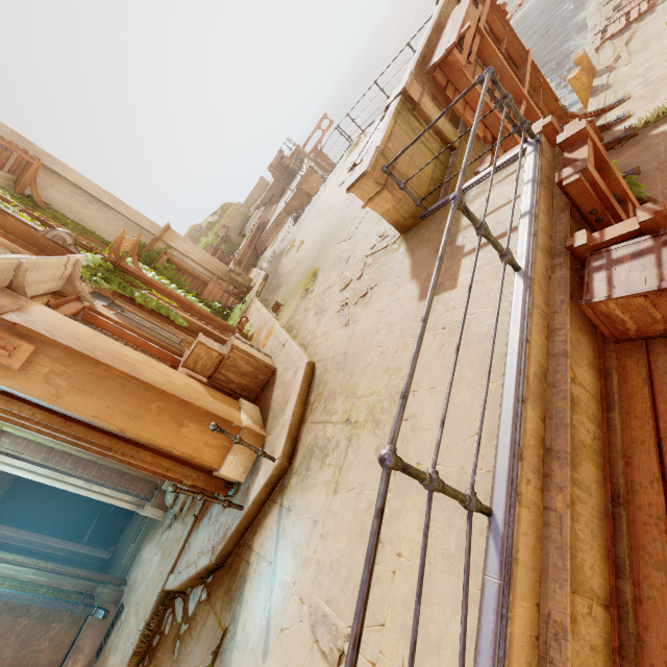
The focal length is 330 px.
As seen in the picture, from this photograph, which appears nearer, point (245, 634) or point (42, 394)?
point (245, 634)

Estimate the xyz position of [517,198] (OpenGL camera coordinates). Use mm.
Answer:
(2000, 1468, -3627)

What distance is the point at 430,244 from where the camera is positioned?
4609mm

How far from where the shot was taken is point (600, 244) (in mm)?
2949

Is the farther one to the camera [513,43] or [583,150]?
[513,43]

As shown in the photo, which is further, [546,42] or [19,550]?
[546,42]

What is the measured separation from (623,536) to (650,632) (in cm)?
51

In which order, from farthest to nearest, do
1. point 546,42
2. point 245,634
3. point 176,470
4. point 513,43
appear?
point 546,42 > point 513,43 > point 176,470 > point 245,634

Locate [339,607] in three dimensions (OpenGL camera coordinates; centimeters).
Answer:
(5, -220, -268)

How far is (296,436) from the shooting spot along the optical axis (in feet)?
15.4

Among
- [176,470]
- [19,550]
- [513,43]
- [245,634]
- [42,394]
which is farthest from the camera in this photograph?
[513,43]

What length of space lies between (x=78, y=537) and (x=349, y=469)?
46.5ft

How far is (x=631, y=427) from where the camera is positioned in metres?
2.64

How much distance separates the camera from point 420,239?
4941 mm

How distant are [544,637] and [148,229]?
676 inches

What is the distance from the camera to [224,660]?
3.45 metres

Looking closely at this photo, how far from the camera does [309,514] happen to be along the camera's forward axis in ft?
11.8

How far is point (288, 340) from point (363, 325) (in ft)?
7.76

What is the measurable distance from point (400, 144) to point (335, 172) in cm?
1048

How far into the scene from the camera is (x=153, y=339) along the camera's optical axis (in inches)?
282

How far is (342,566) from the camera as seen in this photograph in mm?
2871

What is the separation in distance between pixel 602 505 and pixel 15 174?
1767 centimetres

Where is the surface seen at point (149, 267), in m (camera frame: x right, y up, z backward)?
(-7.54, 2.71, -13.66)
